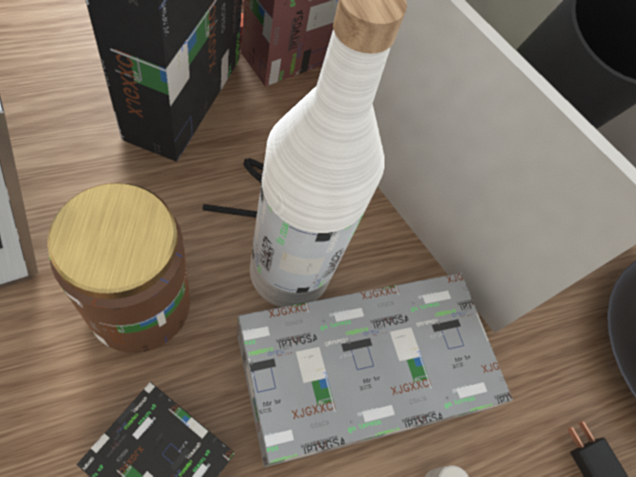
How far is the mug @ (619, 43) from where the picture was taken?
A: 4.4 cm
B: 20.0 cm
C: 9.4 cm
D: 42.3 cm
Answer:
D
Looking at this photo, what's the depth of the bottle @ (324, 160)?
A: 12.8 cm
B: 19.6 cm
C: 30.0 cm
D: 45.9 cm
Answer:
C
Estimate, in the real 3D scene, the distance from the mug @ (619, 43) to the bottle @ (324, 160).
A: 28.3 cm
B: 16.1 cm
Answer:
A
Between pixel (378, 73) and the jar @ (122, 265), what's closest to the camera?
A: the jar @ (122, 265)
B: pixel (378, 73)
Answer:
B
